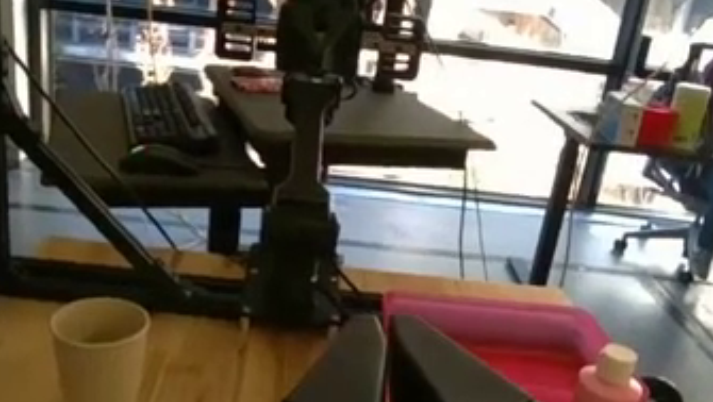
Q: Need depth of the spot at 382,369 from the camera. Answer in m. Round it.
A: 0.08 m
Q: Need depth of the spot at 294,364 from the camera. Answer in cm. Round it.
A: 75 cm
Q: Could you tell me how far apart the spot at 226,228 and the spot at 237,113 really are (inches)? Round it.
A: 8 in
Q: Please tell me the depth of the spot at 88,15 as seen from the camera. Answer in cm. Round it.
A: 348 cm
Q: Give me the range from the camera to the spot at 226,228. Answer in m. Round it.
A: 1.15 m
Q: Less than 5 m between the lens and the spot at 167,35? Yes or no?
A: yes
